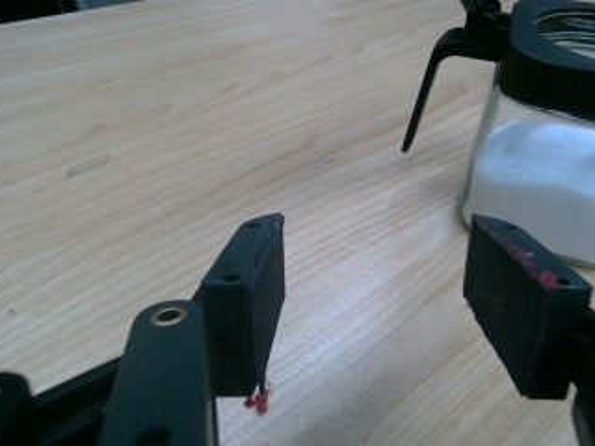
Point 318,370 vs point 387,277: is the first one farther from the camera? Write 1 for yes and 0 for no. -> 0
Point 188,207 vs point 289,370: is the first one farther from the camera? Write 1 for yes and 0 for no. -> 1
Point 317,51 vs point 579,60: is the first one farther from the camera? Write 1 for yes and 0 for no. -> 1
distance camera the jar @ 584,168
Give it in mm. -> 135 millimeters
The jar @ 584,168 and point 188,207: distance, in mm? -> 170 millimeters
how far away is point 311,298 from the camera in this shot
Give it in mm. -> 160 millimeters
